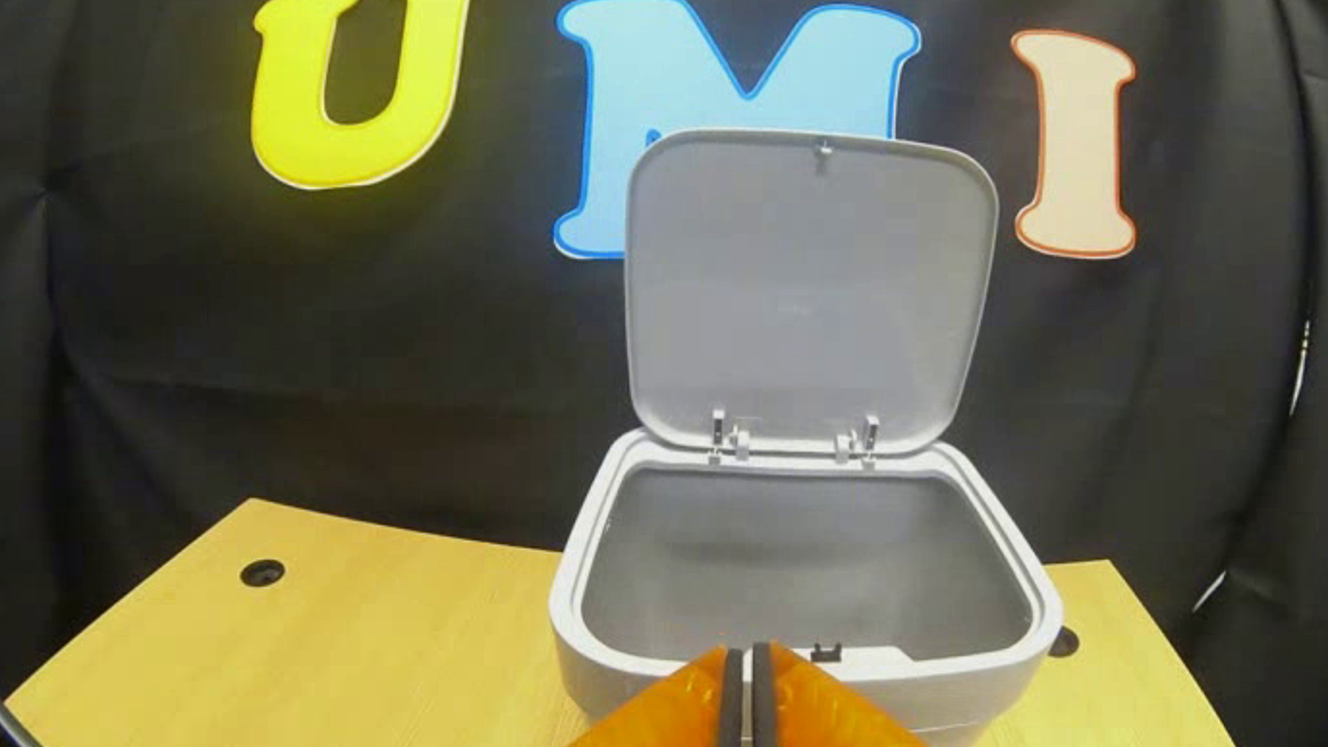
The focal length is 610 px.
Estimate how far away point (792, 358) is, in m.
0.32
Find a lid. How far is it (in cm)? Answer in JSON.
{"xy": [809, 234], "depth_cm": 28.9}
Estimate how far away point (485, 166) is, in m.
0.51
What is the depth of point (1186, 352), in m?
0.64
